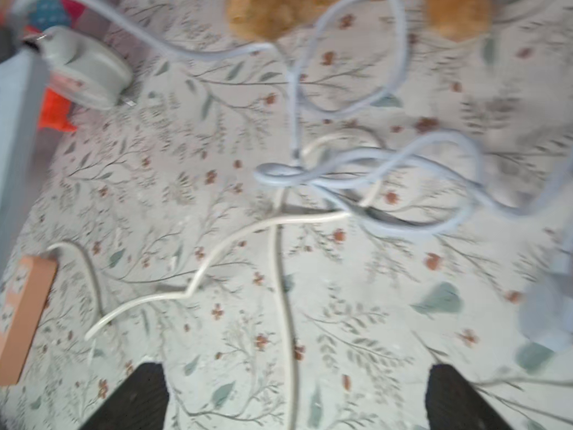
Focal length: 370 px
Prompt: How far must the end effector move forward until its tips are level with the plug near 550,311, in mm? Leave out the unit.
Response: 107

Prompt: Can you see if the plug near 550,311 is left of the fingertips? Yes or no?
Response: No

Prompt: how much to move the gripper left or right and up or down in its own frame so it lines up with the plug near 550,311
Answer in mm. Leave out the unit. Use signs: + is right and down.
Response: 156, 82

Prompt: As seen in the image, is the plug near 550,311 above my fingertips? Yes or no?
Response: Yes

